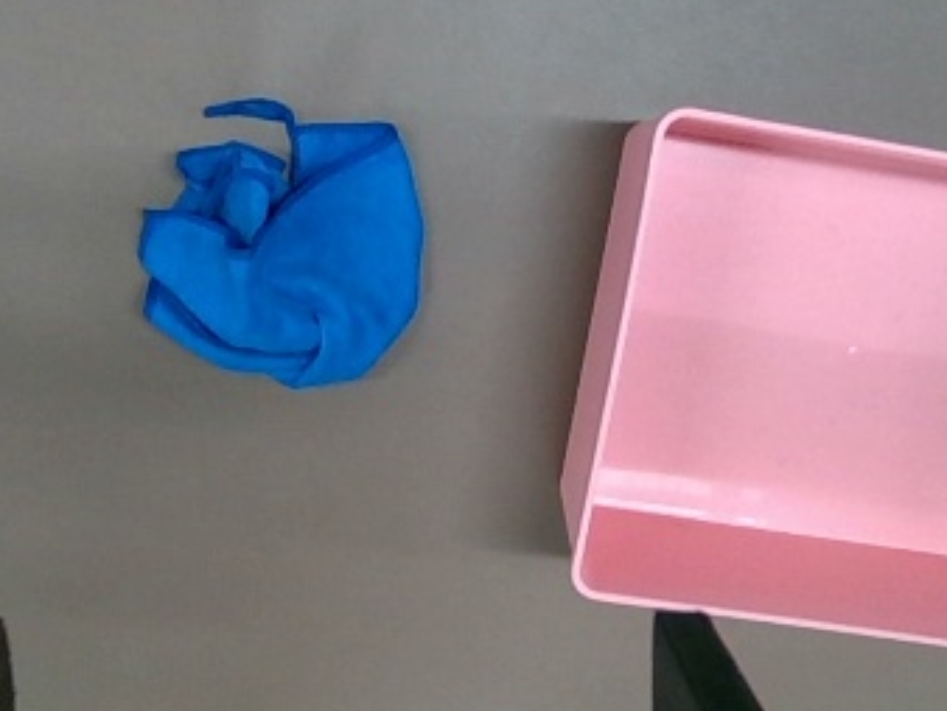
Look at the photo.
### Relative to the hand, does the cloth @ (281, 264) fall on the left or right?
Left.

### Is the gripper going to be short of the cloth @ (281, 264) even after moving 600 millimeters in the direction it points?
No.

